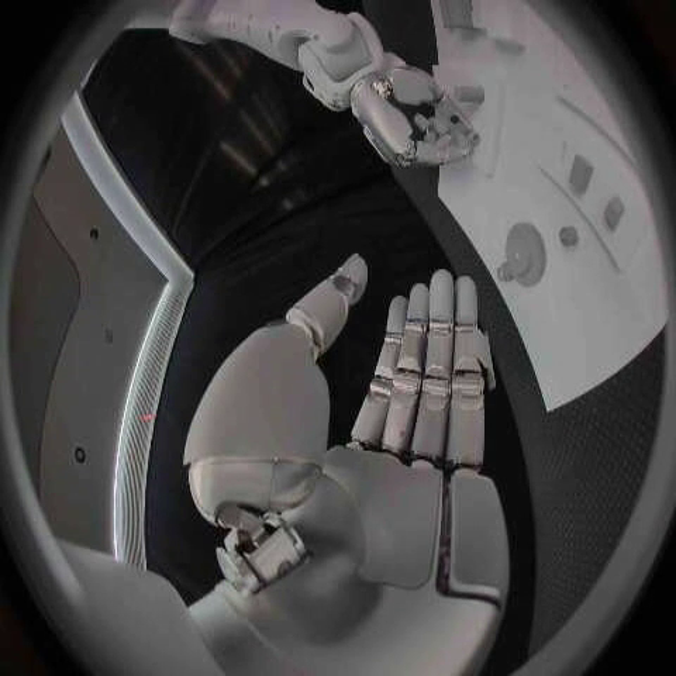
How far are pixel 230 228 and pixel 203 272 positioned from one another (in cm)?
62.4

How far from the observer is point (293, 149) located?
104.2 cm

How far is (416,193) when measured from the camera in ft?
1.668

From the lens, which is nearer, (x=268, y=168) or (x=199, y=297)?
(x=268, y=168)

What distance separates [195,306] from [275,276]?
1019 millimetres

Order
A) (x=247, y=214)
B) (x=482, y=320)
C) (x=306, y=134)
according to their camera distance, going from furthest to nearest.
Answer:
(x=247, y=214), (x=306, y=134), (x=482, y=320)

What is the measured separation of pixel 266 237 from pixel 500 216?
1.714 meters

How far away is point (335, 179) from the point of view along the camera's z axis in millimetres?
1240

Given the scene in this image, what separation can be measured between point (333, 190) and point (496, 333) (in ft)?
4.651

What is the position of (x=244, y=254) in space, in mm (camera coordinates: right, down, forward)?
(-877, -625, 1564)

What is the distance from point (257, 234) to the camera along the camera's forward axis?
1.571m

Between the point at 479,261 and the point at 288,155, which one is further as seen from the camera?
the point at 288,155

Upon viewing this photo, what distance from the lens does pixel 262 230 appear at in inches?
60.91

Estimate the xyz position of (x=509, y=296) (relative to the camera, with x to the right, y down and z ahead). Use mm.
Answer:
(253, -52, 220)

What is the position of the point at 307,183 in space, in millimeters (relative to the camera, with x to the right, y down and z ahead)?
(-247, -939, 1257)

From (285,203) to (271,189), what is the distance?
0.504 ft

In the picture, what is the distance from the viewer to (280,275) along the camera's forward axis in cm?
128.5

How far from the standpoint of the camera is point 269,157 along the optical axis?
1059 millimetres

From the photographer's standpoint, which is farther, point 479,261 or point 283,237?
point 283,237

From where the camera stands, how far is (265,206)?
1366 mm

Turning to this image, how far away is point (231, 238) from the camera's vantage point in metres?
1.559

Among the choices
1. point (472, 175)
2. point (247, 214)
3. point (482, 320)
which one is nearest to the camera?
point (472, 175)

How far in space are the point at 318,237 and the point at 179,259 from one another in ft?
5.379
